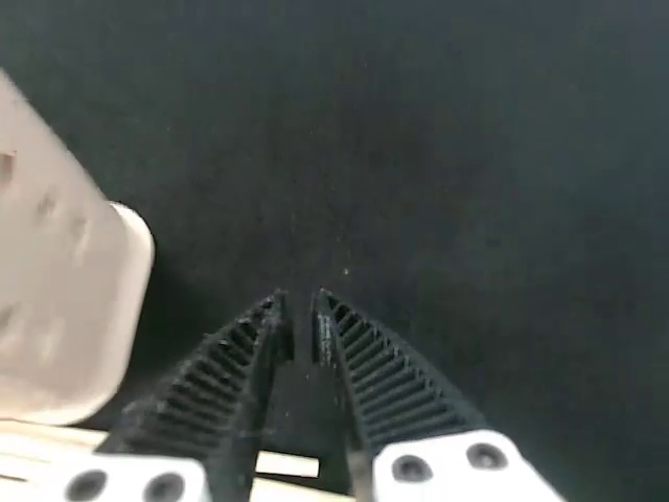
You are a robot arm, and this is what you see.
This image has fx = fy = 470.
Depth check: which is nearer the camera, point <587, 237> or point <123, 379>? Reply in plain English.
It's point <123, 379>.

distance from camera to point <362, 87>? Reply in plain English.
18.2 centimeters from the camera.

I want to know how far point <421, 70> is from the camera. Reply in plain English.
About 18.7 centimeters.

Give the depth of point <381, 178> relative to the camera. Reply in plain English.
Roughly 17.2 centimeters from the viewpoint.

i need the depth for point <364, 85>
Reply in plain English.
Point <364, 85> sits about 18.3 centimeters away.

